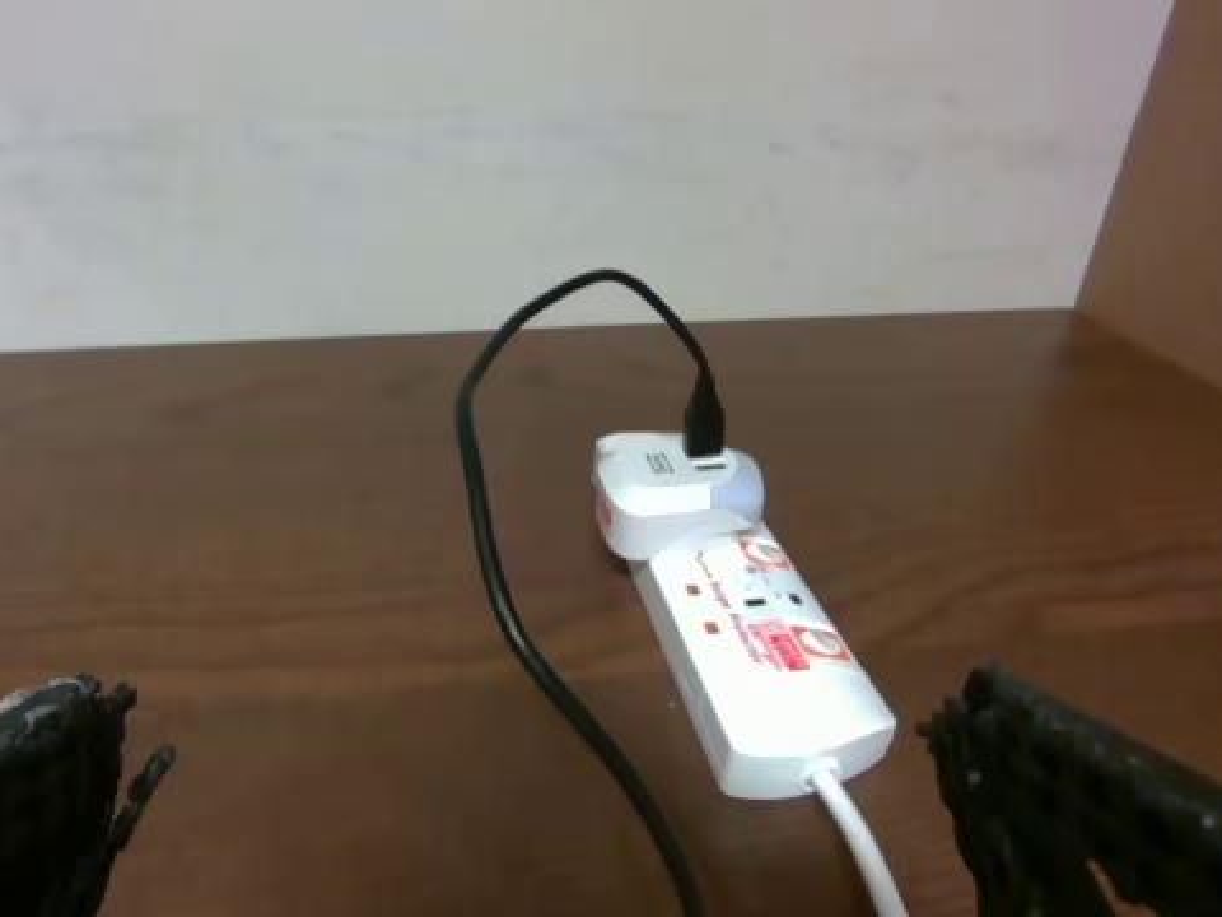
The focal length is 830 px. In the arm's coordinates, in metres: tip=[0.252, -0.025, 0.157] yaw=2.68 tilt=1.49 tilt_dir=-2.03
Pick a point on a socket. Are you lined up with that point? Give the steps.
Socket: at (759, 648)
Where the gripper would land, going straight down: below the image
Offset right in the image ≈ 0.084 m
Offset up in the image ≈ 0.161 m
Image right, in the arm's axes = (cos(yaw), sin(yaw)) = (cos(2.68), sin(2.68)) = (-0.895, 0.445)
Image up, in the arm's axes = (-sin(yaw), cos(yaw)) = (-0.445, -0.895)
Move = offset right · image right + offset up · image up = 0.084 · (-0.895, 0.445) + 0.161 · (-0.445, -0.895) = (-0.147, -0.107) m
Target = tip + move = (0.252, -0.025) + (-0.147, -0.107) = (0.105, -0.132) m
Distance to move = √((-0.147)² + (-0.107)²) = 0.182 m
Lined up (within 0.02 m)? 0.182 ≥ 0.02, so no
